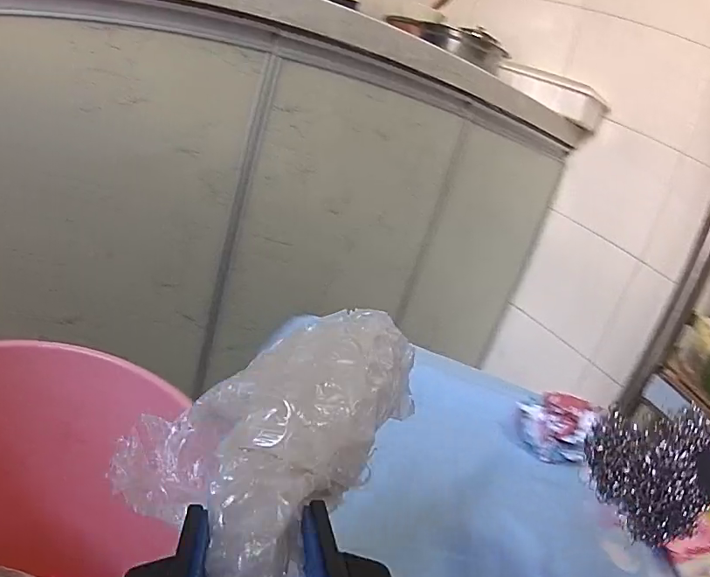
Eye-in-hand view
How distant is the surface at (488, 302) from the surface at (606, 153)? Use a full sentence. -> Taking depth into account, the surface at (606, 153) and the surface at (488, 302) are 44.8cm apart.
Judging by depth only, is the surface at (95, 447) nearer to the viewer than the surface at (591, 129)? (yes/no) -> yes
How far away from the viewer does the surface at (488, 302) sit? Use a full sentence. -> The range from the camera to the surface at (488, 302) is 123.1cm.
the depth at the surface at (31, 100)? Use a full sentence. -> The surface at (31, 100) is at a depth of 48.5cm.
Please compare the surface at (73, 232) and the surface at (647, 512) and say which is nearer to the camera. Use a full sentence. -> Comparing the surface at (73, 232) with the surface at (647, 512), the nearer to the camera is the surface at (647, 512).
